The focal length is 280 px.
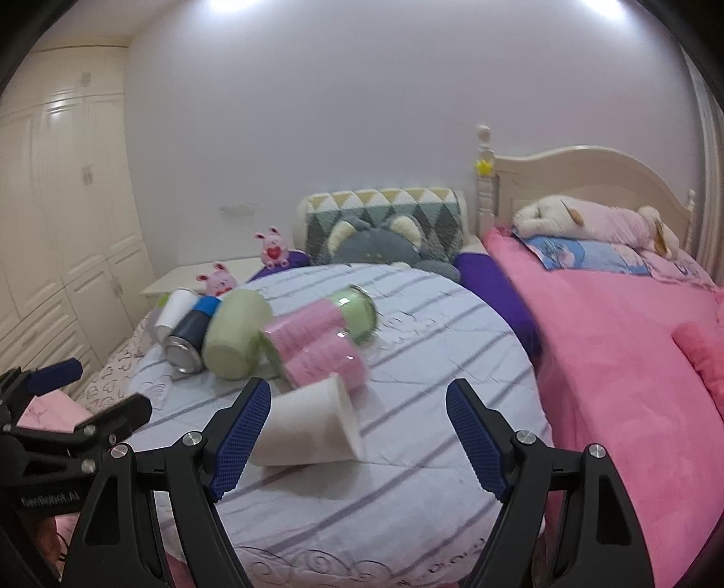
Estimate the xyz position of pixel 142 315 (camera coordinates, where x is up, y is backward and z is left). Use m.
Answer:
(-0.037, -1.616, 1.584)

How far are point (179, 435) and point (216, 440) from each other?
0.229 metres

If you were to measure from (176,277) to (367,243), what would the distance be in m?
1.235

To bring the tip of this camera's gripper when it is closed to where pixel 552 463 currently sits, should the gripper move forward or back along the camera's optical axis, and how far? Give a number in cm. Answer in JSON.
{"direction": "back", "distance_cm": 7.2}

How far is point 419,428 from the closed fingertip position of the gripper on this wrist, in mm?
129

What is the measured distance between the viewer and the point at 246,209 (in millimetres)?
1361

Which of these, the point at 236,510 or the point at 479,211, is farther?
the point at 479,211

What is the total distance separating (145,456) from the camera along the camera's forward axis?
0.061 meters

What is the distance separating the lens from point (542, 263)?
2.736 feet

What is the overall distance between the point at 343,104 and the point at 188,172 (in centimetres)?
98.2

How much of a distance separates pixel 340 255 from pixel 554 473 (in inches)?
40.07

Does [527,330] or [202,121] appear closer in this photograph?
[527,330]

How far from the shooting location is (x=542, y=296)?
66.4 cm

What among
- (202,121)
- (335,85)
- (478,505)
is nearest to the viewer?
(478,505)

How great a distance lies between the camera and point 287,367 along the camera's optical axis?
0.250 metres

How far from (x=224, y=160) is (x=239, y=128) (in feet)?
0.651

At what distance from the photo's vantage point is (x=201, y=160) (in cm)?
123.0

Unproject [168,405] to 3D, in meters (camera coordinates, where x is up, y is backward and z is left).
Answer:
(-0.113, -0.264, 0.225)

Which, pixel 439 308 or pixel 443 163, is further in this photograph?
pixel 443 163

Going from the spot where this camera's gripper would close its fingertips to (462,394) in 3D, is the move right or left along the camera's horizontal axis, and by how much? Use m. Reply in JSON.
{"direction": "right", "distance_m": 0.040}

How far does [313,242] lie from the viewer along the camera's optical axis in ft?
3.790

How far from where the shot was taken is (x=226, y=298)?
1.123 ft

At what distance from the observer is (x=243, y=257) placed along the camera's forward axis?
1526mm

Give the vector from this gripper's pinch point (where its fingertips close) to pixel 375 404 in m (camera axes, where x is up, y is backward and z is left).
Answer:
(-0.053, -0.128, -0.017)

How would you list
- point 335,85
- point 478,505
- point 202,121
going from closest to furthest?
point 478,505
point 335,85
point 202,121

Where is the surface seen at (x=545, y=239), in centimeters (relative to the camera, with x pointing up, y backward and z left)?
(27.1, -86.8, -72.6)

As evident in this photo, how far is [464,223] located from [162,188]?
1.783 metres
